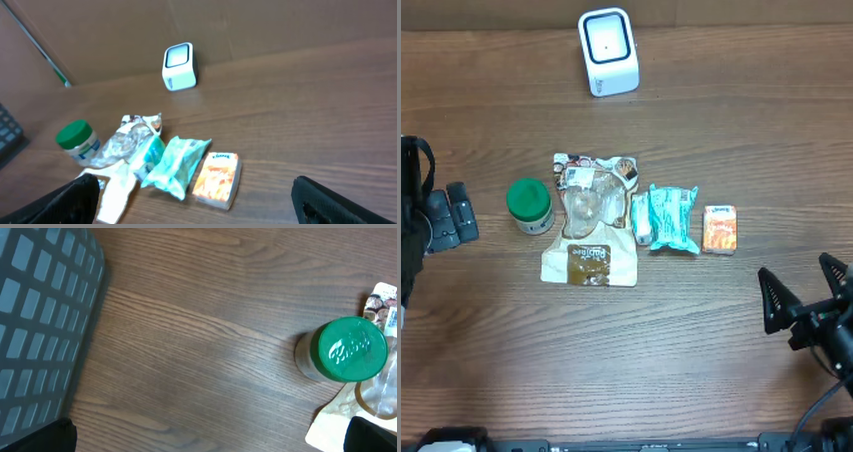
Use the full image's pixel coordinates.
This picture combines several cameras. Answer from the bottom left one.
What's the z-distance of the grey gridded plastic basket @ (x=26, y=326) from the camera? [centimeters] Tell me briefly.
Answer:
The camera is 20.9 centimeters from the grey gridded plastic basket @ (x=26, y=326).
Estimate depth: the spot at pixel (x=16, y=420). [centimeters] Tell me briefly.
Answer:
Somewhere near 22.1 centimeters.
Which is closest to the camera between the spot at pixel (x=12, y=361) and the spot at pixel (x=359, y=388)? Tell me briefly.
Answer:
The spot at pixel (x=12, y=361).
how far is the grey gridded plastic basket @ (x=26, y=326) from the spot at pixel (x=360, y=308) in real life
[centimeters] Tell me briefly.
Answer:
Best guess: 38.4 centimeters.
